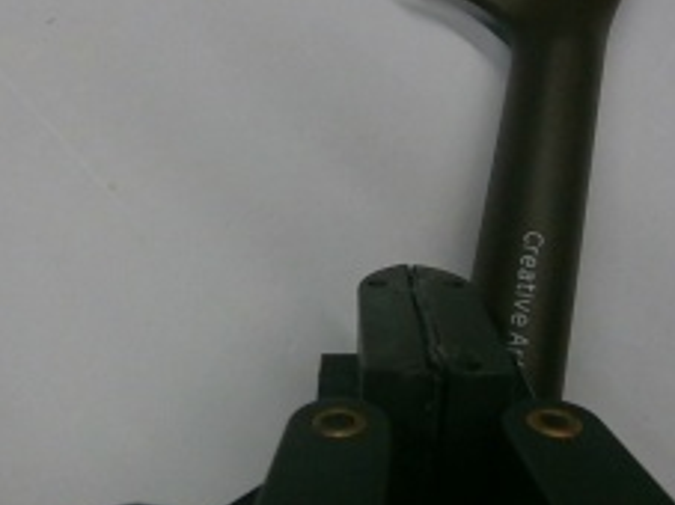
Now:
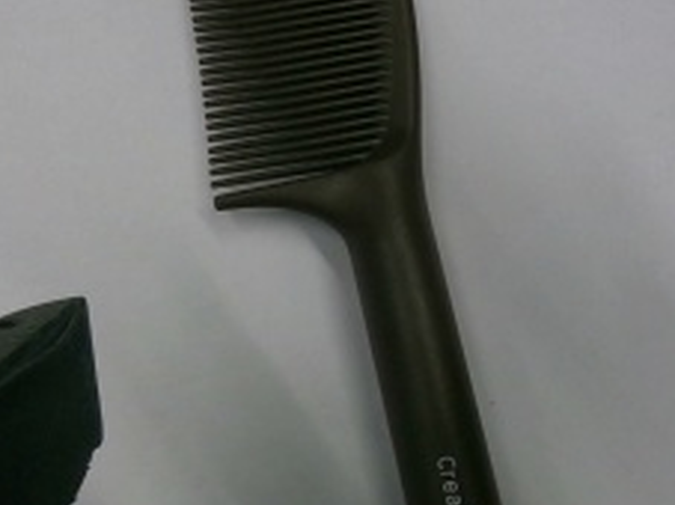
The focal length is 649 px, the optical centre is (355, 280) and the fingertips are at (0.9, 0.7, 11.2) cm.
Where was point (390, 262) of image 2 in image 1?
[553, 63]
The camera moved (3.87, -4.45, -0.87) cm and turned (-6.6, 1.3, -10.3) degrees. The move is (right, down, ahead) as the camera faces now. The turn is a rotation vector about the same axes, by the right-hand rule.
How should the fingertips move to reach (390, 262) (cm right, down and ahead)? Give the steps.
Match in image 1: (553, 63)
Lens distortion: small
Corrected for the turn = (553, 63) rotated by (6.6, -1.3, 10.3) degrees = (589, 18)
Disparity in y = 18 - 262 = -244 px
Pixels from centre = 18 - 280 = -262 px
Depth = (focal length * move down - pixels from centre * move ahead) / disparity = (649 * (-4.45) - (-262) * (-0.87)) / (-244) = (-2888.05 - 227.94) / (-244) = -3115.99 / (-244) = 12.8 cm
Right of the camera = (x - centre x) * depth / focal length = (390 - 355) * 12.8 / 649 = 0.7 cm
Down from the camera = (y - centre y) * depth / focal length = (262 - 280) * 12.8 / 649 = -0.4 cm
Offset = (right, down, depth) - fingertips = (0.7, -0.4, 12.8) - (0.9, 0.7, 11.2) = (-0.2, -1.1, 1.6) cm
Between the fingers? no
